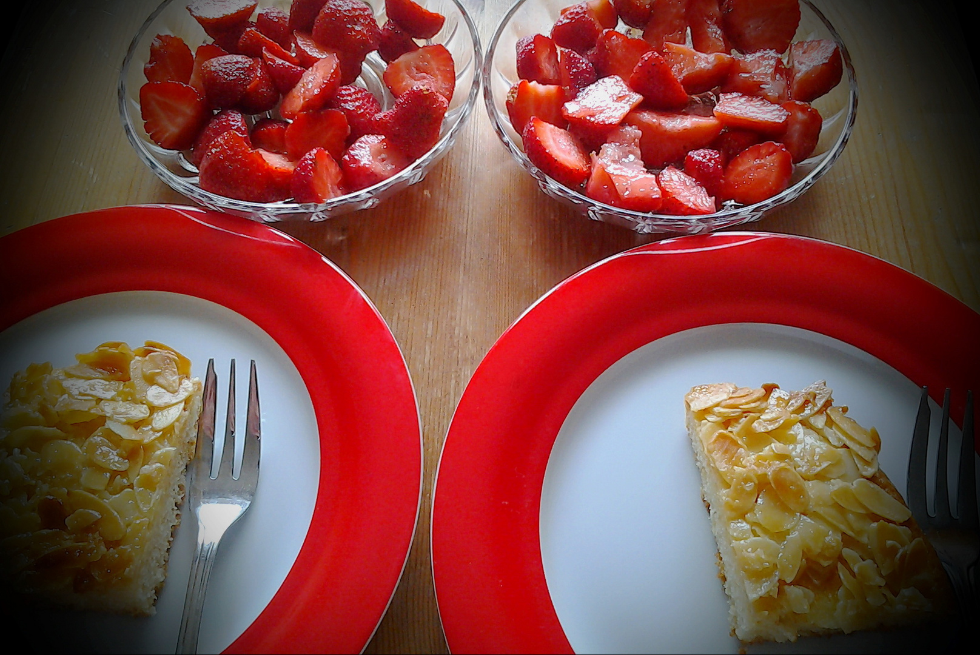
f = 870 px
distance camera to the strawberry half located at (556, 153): 32.8 centimetres
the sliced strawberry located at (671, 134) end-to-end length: 3.7 centimetres
